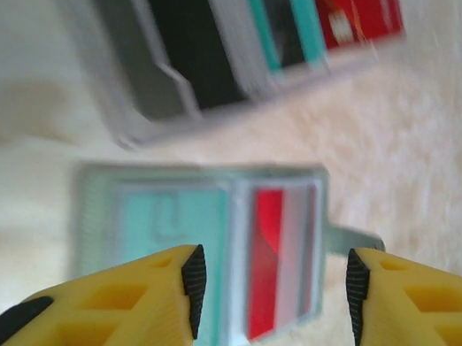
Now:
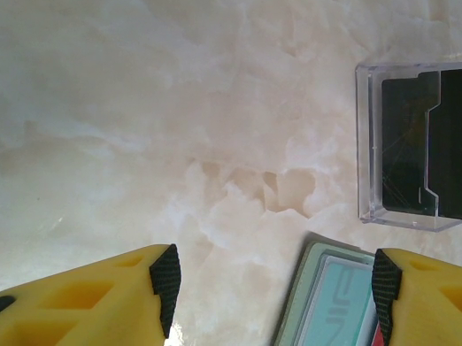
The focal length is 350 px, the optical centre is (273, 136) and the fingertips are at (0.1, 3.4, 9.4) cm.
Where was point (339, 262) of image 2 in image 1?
[145, 190]
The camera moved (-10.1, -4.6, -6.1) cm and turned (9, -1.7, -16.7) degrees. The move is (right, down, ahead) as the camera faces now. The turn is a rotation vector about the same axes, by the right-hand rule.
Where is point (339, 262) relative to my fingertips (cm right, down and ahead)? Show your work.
Same point in image 1: (145, 190)
Lens distortion: small
Without the rotation = (145, 190) rotated by (-9, 1.7, 16.7) degrees = (135, 207)
Disparity in x = 135 - 339 = -204 px
Pixels from centre = 135 - 273 = -138 px
Depth = (focal length * move right - pixels from centre * move ahead) / disparity = (350 * (-10.1) - (-138) * (-6.1)) / (-204) = (-3535 - 841.8) / (-204) = -4376.8 / (-204) = 21.5 cm
Right of the camera = (x - centre x) * depth / focal length = (339 - 273) * 21.5 / 350 = 4.1 cm
Down from the camera = (y - centre y) * depth / focal length = (262 - 136) * 21.5 / 350 = 7.7 cm
From the fingertips = (right, down, depth) - fingertips = (4.1, 7.7, 21.5) - (0.1, 3.4, 9.4) = (4.0, 4.3, 12.1) cm
Between the fingers? no
